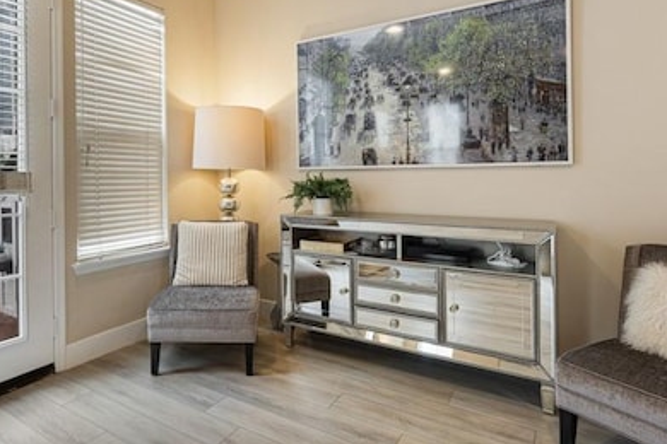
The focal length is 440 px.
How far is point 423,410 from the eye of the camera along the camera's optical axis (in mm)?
2254

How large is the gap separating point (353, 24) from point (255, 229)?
1497mm

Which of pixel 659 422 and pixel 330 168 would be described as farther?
pixel 330 168

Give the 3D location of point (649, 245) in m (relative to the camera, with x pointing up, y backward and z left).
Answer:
(-0.08, -2.22, -1.34)

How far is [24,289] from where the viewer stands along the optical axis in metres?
2.14

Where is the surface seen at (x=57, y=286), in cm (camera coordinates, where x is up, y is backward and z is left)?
(-36, -230, 157)

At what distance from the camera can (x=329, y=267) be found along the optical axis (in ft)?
8.87

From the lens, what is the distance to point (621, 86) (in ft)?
7.70

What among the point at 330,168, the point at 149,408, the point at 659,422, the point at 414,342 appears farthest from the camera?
the point at 330,168

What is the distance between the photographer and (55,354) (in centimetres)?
233

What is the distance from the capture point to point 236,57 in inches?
128

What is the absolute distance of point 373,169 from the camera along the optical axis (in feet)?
9.56

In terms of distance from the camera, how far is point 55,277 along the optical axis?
2.29 m

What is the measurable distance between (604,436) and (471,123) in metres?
1.55

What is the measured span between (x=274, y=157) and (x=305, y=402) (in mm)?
1702

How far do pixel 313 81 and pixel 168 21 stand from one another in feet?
3.73

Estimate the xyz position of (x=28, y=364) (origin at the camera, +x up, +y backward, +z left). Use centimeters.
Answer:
(-77, -219, 164)

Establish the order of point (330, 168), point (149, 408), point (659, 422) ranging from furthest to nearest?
point (330, 168)
point (149, 408)
point (659, 422)

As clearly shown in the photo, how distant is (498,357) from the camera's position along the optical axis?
2353 millimetres

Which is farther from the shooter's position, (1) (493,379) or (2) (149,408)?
(1) (493,379)

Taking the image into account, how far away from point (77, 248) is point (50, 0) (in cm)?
142

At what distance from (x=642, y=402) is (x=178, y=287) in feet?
7.04

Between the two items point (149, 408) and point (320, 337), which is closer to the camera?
point (149, 408)
